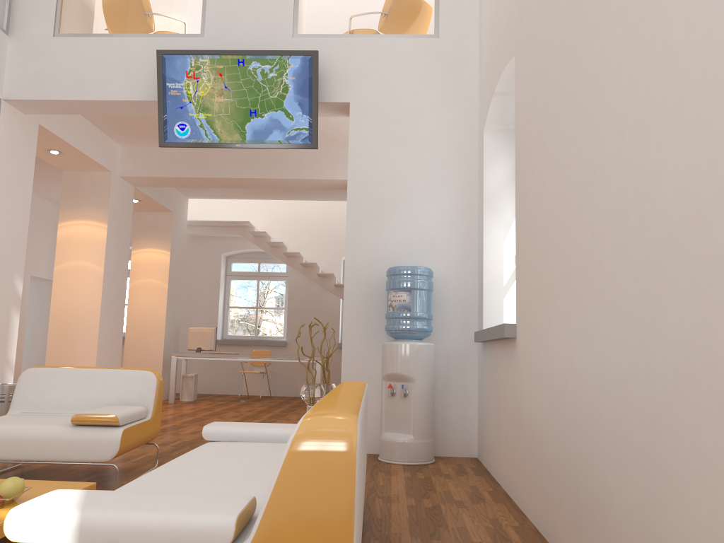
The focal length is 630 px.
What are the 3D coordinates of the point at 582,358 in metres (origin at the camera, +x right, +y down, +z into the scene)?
(0.82, 0.32, 2.32)

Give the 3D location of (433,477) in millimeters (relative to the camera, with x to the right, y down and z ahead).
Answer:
(472, 1369, 4165)

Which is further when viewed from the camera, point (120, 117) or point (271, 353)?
point (271, 353)

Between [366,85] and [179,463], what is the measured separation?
3.98 meters

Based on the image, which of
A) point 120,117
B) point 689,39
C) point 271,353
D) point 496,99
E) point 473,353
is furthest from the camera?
point 271,353

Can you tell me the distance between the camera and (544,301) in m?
2.94

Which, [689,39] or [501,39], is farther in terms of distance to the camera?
[501,39]

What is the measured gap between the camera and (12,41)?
573cm

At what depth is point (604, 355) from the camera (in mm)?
2084

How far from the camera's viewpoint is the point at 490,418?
444 centimetres

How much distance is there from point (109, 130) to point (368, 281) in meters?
4.22

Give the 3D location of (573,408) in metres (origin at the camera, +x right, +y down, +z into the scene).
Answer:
(0.82, 0.53, 2.43)

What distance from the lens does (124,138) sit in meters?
7.82

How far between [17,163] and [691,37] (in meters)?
5.99

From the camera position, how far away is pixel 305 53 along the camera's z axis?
5294 mm

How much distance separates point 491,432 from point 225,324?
333 inches

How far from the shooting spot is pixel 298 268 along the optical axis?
11146 millimetres

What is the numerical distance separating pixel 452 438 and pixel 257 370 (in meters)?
6.57

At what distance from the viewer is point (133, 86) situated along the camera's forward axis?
5618mm

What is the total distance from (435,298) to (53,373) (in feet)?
9.52

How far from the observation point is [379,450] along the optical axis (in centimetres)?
510

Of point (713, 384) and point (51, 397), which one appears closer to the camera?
point (713, 384)

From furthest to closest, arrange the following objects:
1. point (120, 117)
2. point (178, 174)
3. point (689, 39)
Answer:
point (178, 174) → point (120, 117) → point (689, 39)
